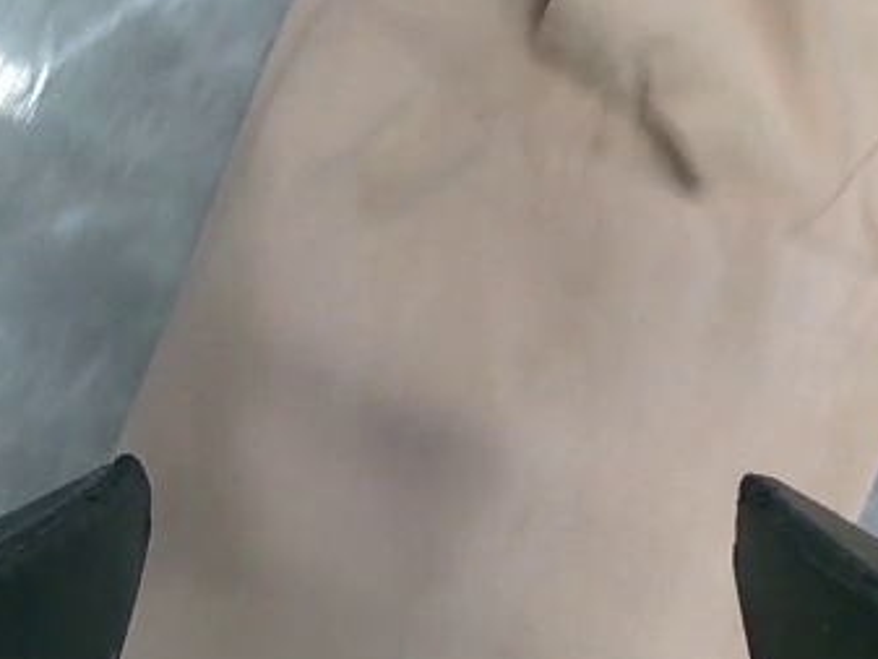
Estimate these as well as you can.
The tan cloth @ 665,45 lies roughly 17.1 centimetres from the fingertips.
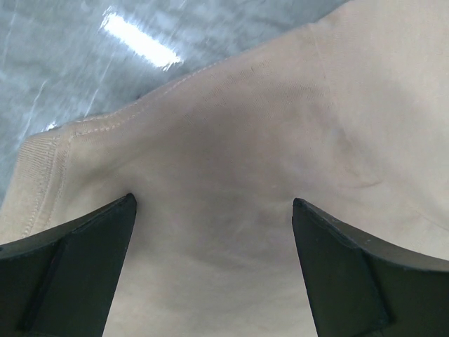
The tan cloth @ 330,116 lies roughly 8.6 centimetres from the fingertips.
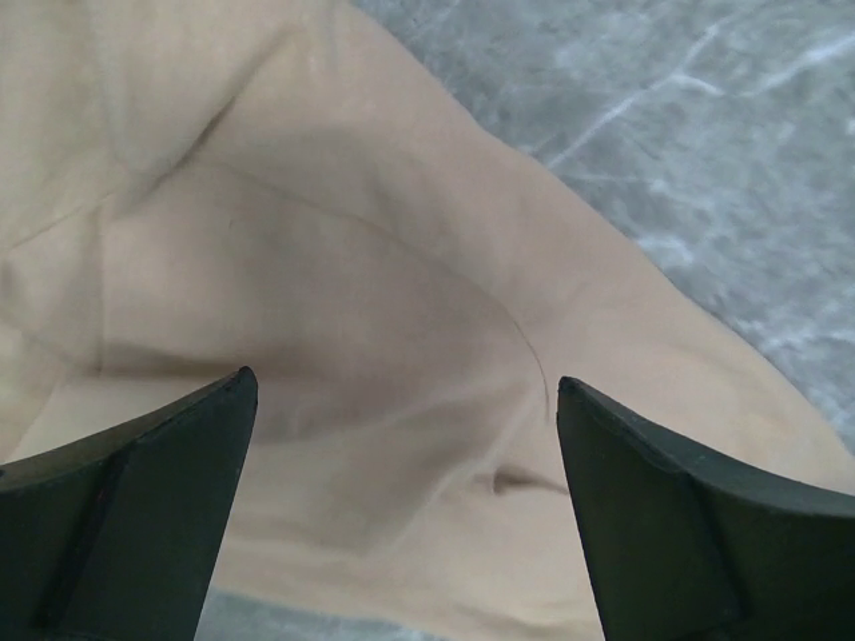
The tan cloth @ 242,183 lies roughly 9.2 centimetres from the fingertips.
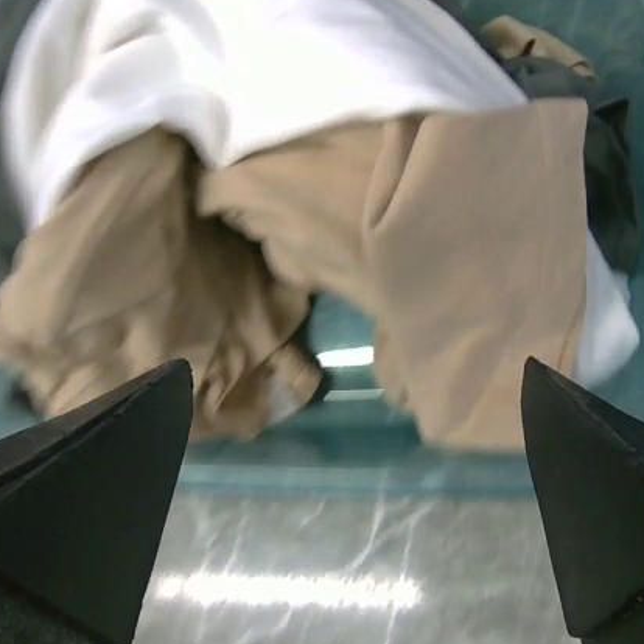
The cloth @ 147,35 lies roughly 17.0 centimetres from the fingertips.
